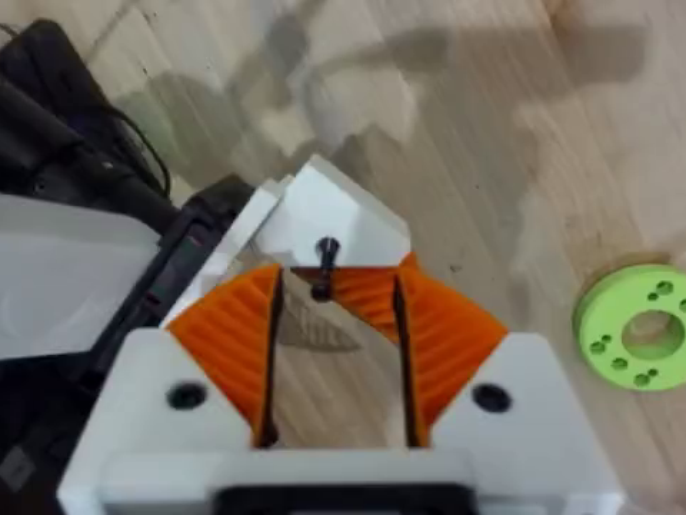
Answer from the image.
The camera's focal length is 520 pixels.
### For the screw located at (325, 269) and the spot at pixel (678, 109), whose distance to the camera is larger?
The spot at pixel (678, 109).

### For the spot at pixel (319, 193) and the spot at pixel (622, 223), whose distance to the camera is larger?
The spot at pixel (622, 223).

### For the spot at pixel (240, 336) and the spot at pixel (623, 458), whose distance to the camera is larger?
The spot at pixel (623, 458).

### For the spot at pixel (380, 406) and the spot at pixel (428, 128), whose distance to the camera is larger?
The spot at pixel (380, 406).

